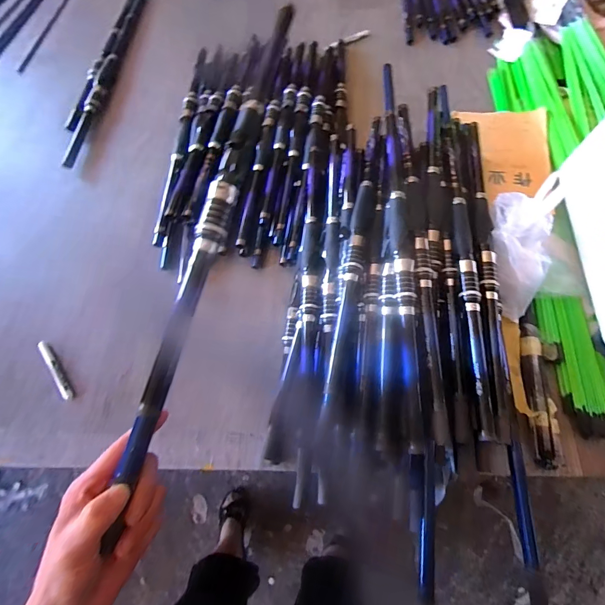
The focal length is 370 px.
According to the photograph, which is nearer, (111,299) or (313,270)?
(313,270)

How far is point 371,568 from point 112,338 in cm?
99.8

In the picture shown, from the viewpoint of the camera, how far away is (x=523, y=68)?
2.353 ft

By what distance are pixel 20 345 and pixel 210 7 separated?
105.5cm

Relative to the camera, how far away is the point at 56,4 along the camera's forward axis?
1046mm

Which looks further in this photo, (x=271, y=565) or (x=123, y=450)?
(x=271, y=565)

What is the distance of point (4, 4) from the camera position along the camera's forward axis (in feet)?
3.52

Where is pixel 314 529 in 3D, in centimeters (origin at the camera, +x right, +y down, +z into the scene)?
(5.2, 70.7, 121.4)

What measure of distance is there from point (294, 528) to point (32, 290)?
1000 millimetres

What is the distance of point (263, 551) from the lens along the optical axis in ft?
3.98

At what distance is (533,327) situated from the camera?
53.2 cm

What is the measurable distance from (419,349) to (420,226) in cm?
18.1

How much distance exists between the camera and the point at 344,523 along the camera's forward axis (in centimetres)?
118.2

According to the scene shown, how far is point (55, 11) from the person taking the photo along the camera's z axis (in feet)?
3.41

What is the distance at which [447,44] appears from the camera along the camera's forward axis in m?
0.80

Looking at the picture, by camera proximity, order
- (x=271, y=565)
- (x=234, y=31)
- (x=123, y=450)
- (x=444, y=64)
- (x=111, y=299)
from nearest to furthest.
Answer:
(x=123, y=450) < (x=111, y=299) < (x=444, y=64) < (x=234, y=31) < (x=271, y=565)

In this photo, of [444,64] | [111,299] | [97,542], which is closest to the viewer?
[97,542]

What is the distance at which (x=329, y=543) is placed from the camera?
1.19 m

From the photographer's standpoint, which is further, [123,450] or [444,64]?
[444,64]

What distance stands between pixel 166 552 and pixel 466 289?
1.27 metres

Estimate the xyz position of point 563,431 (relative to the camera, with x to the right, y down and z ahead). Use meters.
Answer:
(0.381, 0.184, 0.498)

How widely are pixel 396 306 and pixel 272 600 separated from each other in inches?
44.13

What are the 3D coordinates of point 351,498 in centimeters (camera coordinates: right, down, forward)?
(16.9, 61.3, 119.7)
